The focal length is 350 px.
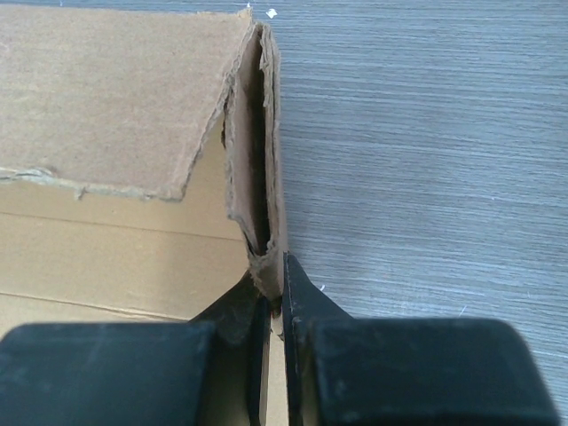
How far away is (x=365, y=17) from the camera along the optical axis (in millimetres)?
254

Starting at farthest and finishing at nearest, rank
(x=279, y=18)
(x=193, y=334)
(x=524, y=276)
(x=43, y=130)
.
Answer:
1. (x=279, y=18)
2. (x=524, y=276)
3. (x=43, y=130)
4. (x=193, y=334)

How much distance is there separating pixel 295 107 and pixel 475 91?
0.414 feet

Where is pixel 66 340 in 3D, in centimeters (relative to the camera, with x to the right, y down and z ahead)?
(-2.1, 1.2, 3.4)

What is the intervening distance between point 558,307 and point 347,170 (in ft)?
0.54

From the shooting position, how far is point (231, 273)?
0.25m

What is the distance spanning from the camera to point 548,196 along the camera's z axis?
23.1cm

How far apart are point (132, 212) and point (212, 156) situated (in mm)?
74

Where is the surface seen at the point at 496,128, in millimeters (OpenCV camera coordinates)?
(150, -61, 237)

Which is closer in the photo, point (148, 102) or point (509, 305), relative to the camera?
point (148, 102)

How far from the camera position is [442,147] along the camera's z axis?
0.791 ft

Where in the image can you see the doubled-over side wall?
(262, 160)

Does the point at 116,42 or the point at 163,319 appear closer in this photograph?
the point at 116,42

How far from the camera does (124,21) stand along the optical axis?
0.08 metres

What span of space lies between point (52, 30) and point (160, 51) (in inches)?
1.07

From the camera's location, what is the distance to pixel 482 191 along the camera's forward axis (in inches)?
9.30

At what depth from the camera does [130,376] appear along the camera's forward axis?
1.24 inches

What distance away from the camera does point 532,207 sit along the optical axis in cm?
23.1
